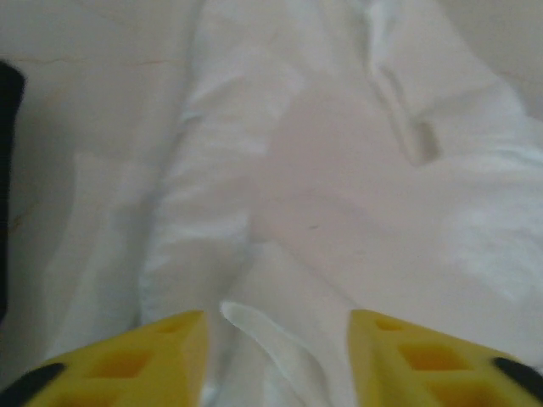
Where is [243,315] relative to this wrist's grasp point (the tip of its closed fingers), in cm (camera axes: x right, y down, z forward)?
(-1.4, 1.4, 5.0)

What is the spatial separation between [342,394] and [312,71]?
0.161 metres

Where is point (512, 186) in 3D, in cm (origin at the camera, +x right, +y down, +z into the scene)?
(16.4, -1.2, 22.5)

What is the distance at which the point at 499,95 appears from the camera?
22.3 centimetres

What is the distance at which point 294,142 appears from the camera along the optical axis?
173mm

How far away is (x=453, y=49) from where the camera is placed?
210 mm

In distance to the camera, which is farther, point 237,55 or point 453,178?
point 453,178

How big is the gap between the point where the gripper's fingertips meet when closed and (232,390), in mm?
72

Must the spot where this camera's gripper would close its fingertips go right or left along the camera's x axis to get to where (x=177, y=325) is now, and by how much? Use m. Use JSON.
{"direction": "left", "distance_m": 0.025}

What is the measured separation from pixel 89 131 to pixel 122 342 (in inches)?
4.03

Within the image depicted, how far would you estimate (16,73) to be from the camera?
0.416 feet

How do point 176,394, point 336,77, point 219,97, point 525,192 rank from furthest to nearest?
point 525,192
point 336,77
point 219,97
point 176,394

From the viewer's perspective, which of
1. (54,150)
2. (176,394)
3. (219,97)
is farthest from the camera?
(219,97)

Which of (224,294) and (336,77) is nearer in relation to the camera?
(224,294)

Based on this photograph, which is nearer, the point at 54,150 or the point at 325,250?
the point at 54,150

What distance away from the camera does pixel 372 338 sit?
0.241 ft

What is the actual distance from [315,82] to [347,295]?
0.379ft

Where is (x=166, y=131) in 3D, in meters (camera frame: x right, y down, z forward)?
(-0.048, -0.032, 0.152)

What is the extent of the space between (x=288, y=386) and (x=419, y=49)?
20.2 cm

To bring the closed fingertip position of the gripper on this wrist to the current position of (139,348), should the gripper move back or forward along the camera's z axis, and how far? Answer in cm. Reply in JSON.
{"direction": "back", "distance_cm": 2.2}

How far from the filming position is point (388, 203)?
0.190 metres

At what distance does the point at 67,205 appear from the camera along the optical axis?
0.138 metres

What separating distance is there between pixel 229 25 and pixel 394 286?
16.5cm

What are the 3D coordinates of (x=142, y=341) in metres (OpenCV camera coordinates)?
(-0.029, 0.031, 0.073)

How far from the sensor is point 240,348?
0.482 ft

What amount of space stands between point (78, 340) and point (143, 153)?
8.3 centimetres

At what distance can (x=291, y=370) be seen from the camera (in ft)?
0.488
